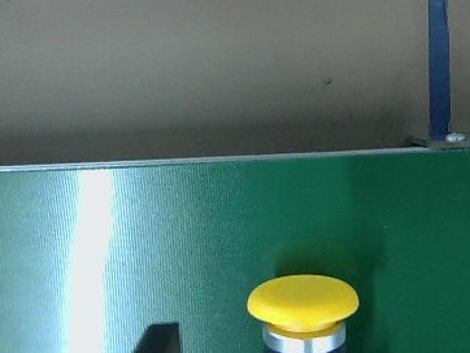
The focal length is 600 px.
Measured left/right from the fingertips, the yellow mushroom-cap button sits 17 mm to the left.
The along-axis distance from the fingertips to the yellow mushroom-cap button works out to 56 mm.
